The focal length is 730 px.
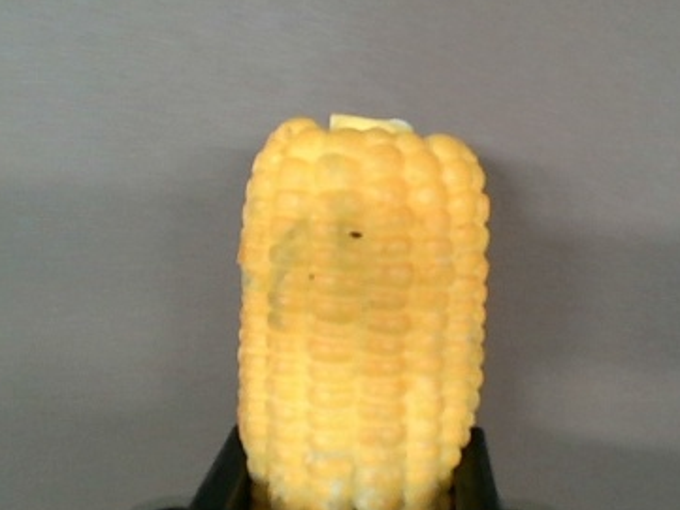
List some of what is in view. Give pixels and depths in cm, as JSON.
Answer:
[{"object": "yellow corn", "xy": [356, 298], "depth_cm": 12.8}]

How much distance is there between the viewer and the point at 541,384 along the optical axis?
169 mm

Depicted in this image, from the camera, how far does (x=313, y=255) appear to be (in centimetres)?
12.7

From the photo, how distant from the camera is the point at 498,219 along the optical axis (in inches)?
6.52

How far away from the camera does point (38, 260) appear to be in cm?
18.4

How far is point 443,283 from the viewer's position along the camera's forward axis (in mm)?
130

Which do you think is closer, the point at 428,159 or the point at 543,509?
the point at 428,159

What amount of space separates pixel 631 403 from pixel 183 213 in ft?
0.375

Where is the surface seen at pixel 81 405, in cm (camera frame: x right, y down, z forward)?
(-6.3, 3.7, 18.7)

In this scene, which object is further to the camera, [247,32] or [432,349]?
[247,32]

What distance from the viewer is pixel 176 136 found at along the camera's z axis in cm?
17.5

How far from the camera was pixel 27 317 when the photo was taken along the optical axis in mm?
187

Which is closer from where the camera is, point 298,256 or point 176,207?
point 298,256

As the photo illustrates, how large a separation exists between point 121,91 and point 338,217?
0.259 ft

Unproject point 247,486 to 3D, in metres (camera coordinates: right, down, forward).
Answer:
(-0.017, 0.043, 0.142)

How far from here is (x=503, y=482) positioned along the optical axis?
17.3 centimetres

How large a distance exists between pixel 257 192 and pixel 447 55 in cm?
6.0
